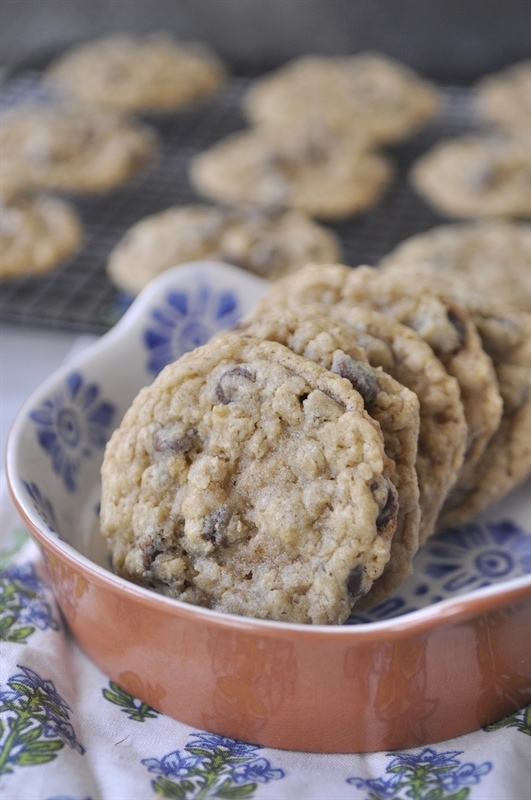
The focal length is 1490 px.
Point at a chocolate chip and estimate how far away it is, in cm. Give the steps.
Pixel: (357, 376)
Opposite edges: (335, 354), (376, 395)
Size in pixels = √((376 - 335)² + (395 - 354)²) = 58 px
Real size ≈ 1.3 cm
Distance from the camera = focal length · real size / size in pixels = 1490 · 1.3 / 58 = 33.4 cm
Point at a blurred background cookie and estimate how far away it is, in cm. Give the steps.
Pixel: (219, 242)
Opposite edges: (111, 252), (335, 236)
Size in pixels = √((335 - 111)² + (252 - 236)²) = 225 px
Real size ≈ 8.8 cm
Distance from the camera = focal length · real size / size in pixels = 1490 · 8.8 / 225 = 58.3 cm
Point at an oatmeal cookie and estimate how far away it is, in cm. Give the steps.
Pixel: (250, 486)
Opposite edges: (122, 422), (388, 554)
Size in pixels = √((388 - 122)² + (554 - 422)²) = 297 px
Real size ≈ 6.7 cm
Distance from the camera = focal length · real size / size in pixels = 1490 · 6.7 / 297 = 33.6 cm
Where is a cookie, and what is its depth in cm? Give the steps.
Pixel: (376, 403)
Opposite edges: (310, 310), (409, 571)
Size in pixels = √((409 - 310)² + (571 - 310)²) = 279 px
Real size ≈ 6.5 cm
Distance from the camera = focal length · real size / size in pixels = 1490 · 6.5 / 279 = 34.7 cm
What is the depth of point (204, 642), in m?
0.323
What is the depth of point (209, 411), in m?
0.346
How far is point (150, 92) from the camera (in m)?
0.745
